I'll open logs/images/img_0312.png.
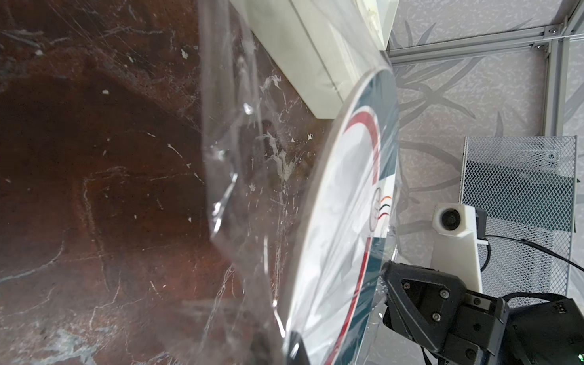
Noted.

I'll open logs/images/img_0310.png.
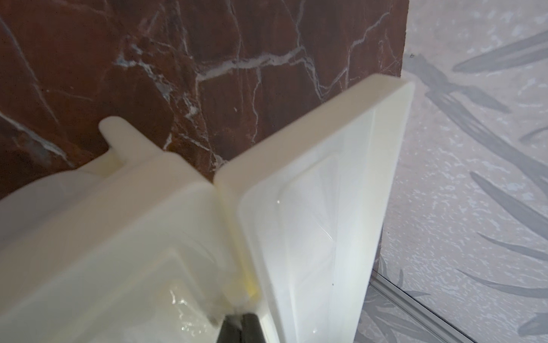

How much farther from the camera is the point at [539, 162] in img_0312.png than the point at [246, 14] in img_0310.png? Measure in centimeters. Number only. 45.5
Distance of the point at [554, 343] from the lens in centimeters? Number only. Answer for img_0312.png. 24.9
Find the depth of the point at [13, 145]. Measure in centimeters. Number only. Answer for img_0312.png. 11.5
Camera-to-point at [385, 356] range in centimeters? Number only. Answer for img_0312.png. 70.2
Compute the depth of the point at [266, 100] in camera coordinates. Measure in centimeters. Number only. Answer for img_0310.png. 17.2
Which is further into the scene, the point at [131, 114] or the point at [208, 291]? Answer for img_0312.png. point at [208, 291]
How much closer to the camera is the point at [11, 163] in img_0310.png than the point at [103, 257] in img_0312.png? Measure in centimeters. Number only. 6.5
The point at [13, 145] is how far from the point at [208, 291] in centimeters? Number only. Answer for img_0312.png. 16.4
